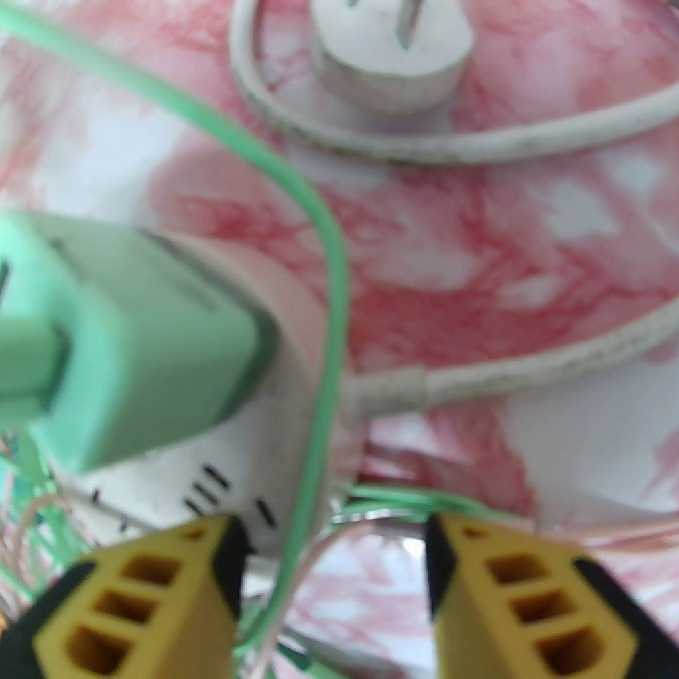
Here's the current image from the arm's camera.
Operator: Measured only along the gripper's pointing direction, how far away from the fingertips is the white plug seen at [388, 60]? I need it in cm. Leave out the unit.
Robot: 3.2
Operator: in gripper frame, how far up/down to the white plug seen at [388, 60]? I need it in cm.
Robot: up by 9.6
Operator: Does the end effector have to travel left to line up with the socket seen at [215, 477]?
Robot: Yes.
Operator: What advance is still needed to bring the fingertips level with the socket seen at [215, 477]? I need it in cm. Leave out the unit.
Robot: 1.0
